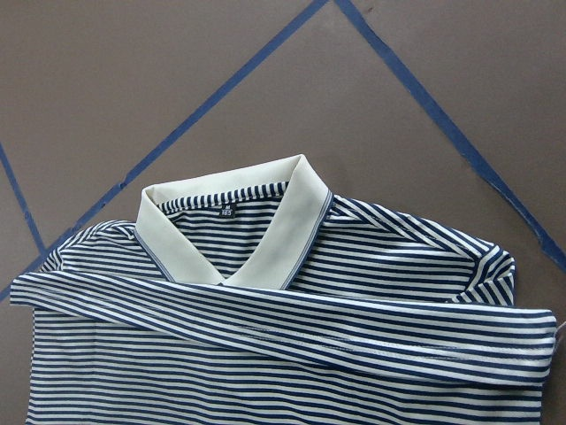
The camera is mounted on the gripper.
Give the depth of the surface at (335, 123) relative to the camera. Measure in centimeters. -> About 33.0 cm.
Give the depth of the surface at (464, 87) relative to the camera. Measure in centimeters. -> About 29.5 cm.
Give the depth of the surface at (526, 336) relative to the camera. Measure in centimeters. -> About 25.6 cm.
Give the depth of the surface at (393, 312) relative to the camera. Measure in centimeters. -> About 28.8 cm.
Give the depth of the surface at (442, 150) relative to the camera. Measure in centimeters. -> About 29.7 cm.
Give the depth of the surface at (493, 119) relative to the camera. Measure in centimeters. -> About 28.5 cm.
